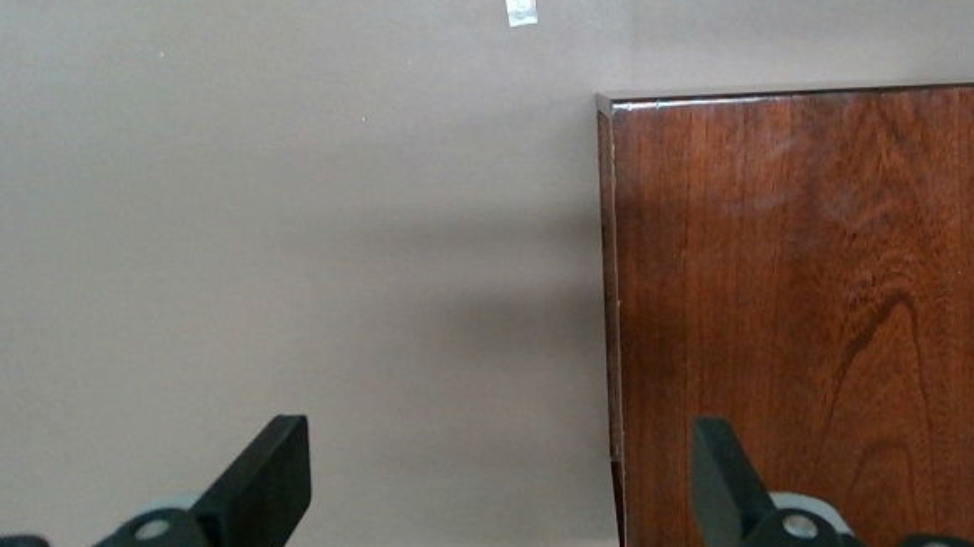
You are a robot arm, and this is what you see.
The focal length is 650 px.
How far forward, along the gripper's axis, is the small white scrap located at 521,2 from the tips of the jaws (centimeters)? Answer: The small white scrap located at 521,2 is 39.5 cm ahead.
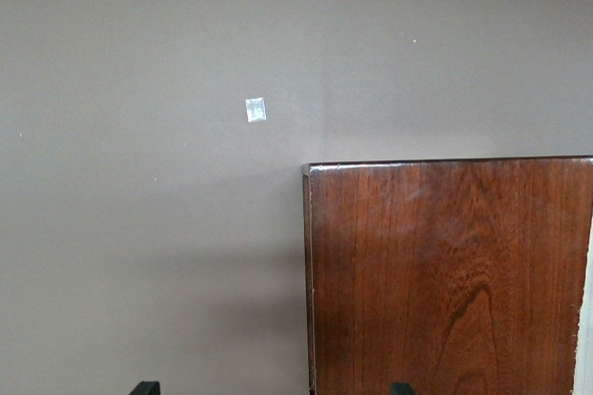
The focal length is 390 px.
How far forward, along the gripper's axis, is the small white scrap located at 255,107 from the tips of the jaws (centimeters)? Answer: The small white scrap located at 255,107 is 37.2 cm ahead.
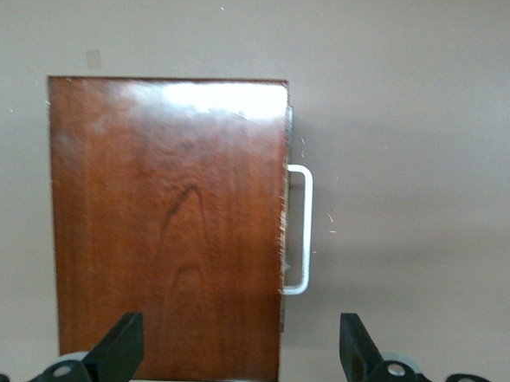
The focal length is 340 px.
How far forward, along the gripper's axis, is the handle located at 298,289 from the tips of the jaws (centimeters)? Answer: The handle located at 298,289 is 25.9 cm ahead.
